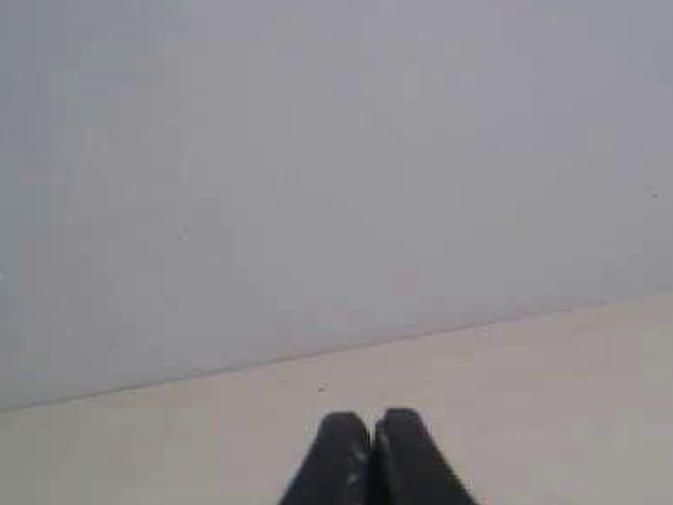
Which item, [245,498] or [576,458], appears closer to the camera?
[576,458]

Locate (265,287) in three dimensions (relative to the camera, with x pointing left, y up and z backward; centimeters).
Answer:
(5.8, -2.9, -71.2)

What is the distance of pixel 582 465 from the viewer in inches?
19.93

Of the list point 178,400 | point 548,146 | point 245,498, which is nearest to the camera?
point 245,498

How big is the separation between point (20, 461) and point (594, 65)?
528 millimetres

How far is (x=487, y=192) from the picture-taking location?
0.657 m

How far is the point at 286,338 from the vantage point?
729mm

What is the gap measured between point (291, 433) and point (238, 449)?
0.039 meters

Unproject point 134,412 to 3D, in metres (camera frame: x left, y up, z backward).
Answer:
(0.165, -0.131, -0.722)

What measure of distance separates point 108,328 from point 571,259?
38.9 cm

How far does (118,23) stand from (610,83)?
1.179 ft

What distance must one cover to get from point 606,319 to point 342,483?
1.977 feet

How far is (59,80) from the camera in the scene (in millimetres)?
665

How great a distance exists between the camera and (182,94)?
0.656 metres

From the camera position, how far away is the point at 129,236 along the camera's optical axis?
71.0cm

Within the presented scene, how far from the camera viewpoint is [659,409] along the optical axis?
538 millimetres

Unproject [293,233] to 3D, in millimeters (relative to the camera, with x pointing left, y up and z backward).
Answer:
(34, 15, -690)

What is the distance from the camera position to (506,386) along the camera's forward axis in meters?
0.608

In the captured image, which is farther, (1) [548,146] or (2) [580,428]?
(1) [548,146]

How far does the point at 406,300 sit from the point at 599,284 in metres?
0.152

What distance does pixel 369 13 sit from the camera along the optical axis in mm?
614

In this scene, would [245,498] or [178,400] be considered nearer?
[245,498]

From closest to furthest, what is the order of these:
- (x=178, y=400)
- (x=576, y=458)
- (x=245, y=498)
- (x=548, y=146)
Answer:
(x=576, y=458) < (x=245, y=498) < (x=548, y=146) < (x=178, y=400)
